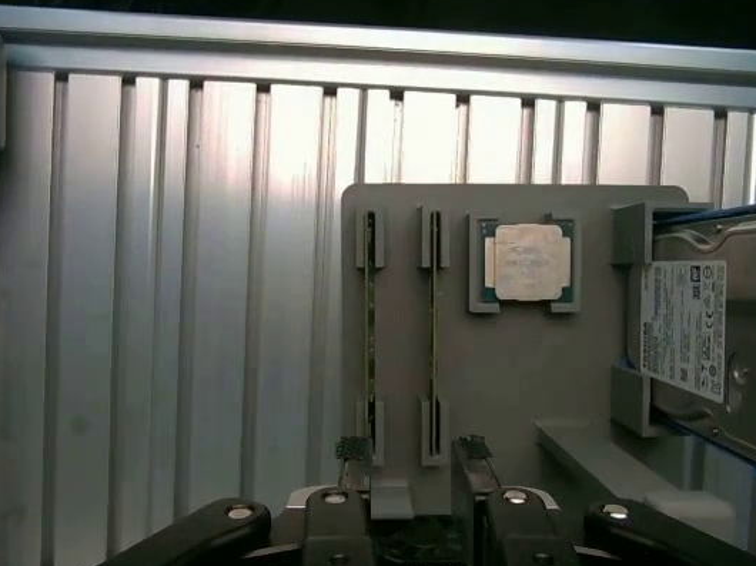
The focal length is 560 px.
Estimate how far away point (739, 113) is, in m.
0.342
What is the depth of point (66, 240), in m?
0.332
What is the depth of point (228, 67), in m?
0.332
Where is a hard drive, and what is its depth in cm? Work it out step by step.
Pixel: (732, 304)
Edge pixels: (731, 449), (732, 215)
Size in the image = sqrt((732 - 731)**2 + (449 - 215)**2) = 234 px
Physical size ~ 9.9 cm
Depth = focal length * physical size / size in the image = 560 * 9.9 / 234 = 23.7 cm
